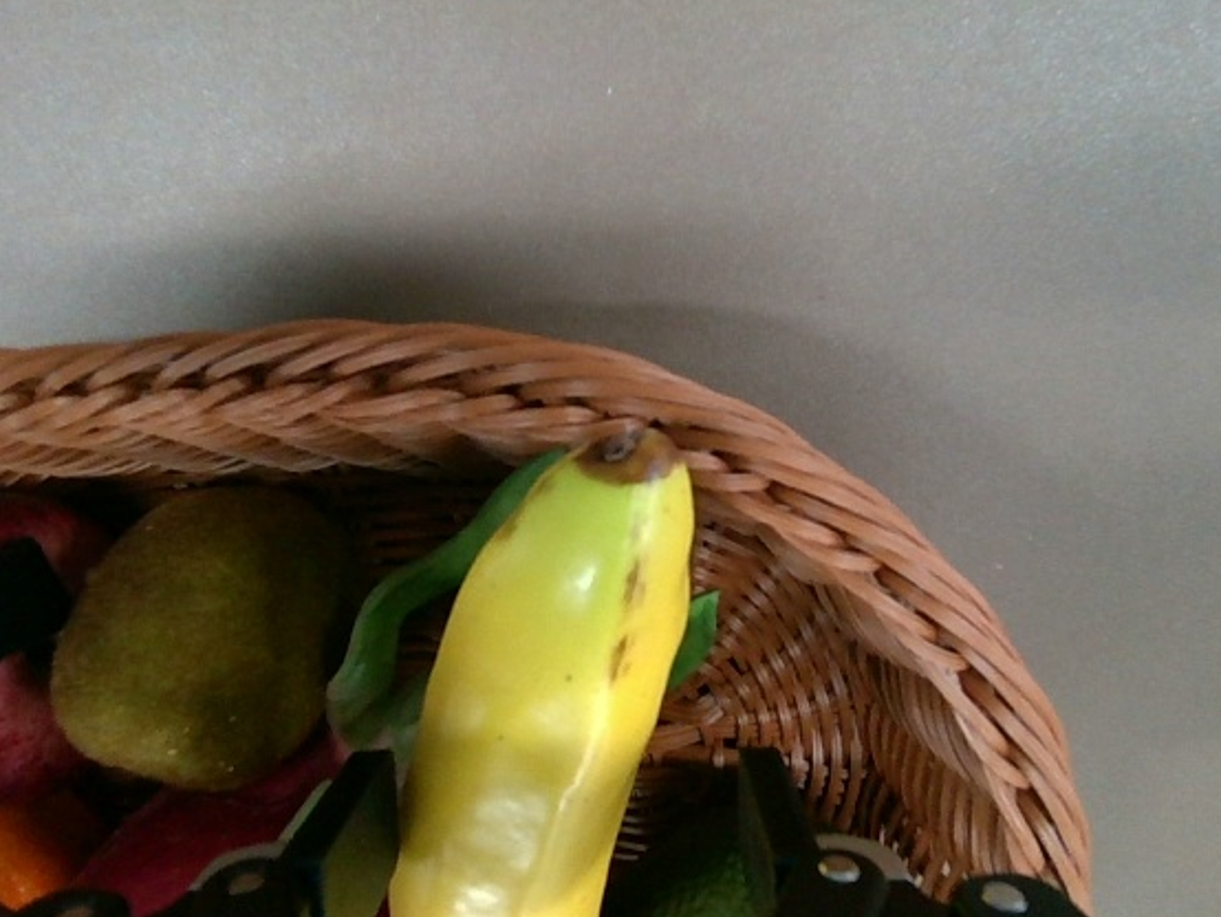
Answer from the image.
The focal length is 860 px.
Who is nearer to the camera, the brown-green kiwi at (201,635) or the banana at (541,713)?
1: the brown-green kiwi
2: the banana
Answer: 2: the banana
How wide is the brown-green kiwi at (201,635), so I know how far to open the claw?
1: 5cm
2: 3cm
Answer: 1: 5cm
